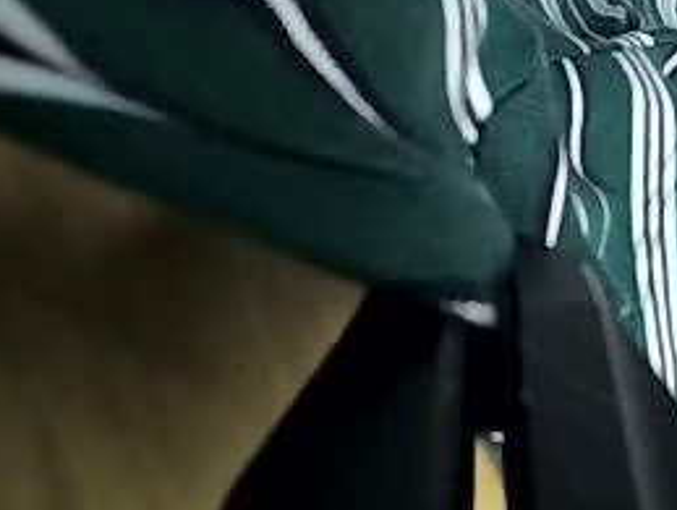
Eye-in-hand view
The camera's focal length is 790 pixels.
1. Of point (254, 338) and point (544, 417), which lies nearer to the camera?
Point (544, 417).
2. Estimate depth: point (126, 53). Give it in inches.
Roughly 3.5 in.
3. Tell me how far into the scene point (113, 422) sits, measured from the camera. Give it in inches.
Roughly 3.7 in.
